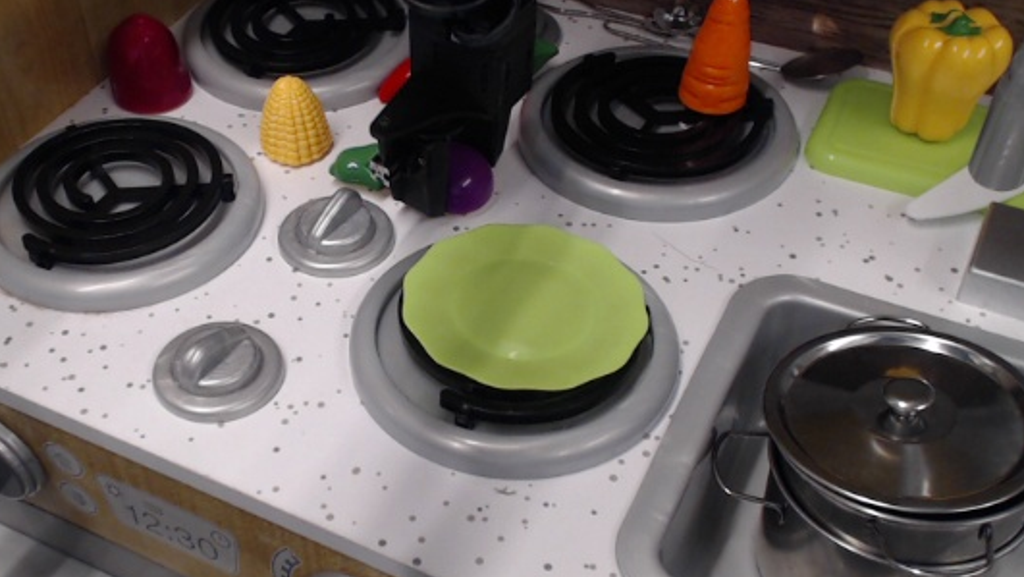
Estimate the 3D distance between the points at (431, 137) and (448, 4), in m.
0.061
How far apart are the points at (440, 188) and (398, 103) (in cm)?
4.6
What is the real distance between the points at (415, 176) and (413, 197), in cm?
2.7
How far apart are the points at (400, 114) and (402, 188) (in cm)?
5.7
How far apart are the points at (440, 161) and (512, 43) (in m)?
0.064
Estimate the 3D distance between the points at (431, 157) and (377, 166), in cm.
2.4
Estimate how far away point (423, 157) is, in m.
0.504
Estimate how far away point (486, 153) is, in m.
0.563
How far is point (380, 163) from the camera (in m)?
0.499
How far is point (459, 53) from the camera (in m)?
0.480
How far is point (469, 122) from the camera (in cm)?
55.7
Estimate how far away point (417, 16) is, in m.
0.481
